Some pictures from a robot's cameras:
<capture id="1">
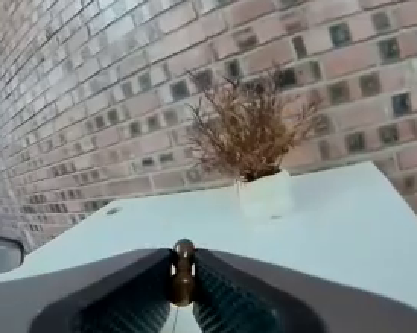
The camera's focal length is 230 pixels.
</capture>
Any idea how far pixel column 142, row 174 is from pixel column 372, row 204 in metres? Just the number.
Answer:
0.614
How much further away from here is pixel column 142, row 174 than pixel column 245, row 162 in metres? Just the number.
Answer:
0.345
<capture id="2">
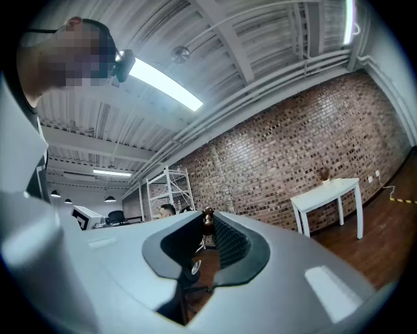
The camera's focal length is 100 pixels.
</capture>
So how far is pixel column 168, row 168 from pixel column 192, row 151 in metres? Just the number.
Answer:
1.066
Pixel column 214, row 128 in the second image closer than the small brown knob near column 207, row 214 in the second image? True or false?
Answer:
False.
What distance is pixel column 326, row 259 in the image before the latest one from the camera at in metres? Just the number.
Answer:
0.272
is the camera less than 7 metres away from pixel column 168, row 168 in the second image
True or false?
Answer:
True.
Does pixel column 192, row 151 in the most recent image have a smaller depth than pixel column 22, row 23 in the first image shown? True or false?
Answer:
False.
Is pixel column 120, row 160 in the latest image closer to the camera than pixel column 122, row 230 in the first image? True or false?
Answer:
False.
